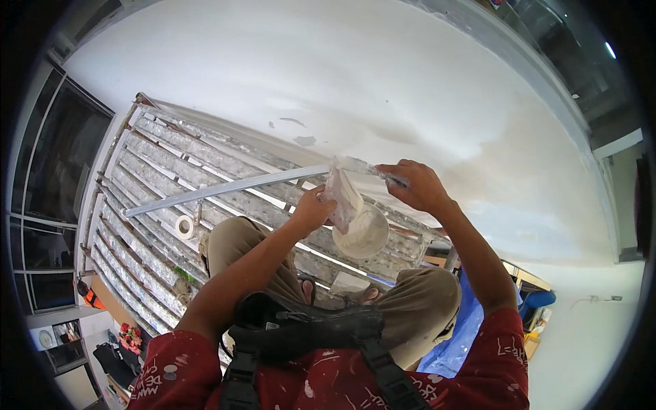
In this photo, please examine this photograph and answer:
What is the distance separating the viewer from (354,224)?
687 millimetres

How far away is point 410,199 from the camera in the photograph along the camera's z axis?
1.192 ft

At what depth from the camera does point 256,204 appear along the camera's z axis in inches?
27.29

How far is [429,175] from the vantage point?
35.1 cm

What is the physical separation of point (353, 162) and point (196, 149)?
0.65 m

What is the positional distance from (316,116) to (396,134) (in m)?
0.25

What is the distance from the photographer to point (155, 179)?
0.67 metres

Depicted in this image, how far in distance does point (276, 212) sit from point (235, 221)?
0.34m

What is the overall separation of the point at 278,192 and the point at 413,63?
1.804 ft

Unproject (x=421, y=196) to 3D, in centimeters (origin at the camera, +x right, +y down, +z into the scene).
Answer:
(16.2, -1.9, 34.8)

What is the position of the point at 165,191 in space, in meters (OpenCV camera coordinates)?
(-0.691, -0.066, 0.683)

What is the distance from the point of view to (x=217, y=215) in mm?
682

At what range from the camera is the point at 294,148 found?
0.88m

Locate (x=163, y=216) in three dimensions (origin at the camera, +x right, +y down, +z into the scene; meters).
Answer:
(-0.692, 0.038, 0.670)

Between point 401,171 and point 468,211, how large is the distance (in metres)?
0.50

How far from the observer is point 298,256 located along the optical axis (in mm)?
669

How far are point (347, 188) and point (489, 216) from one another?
594 millimetres

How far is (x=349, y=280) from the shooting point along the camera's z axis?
25.90 inches
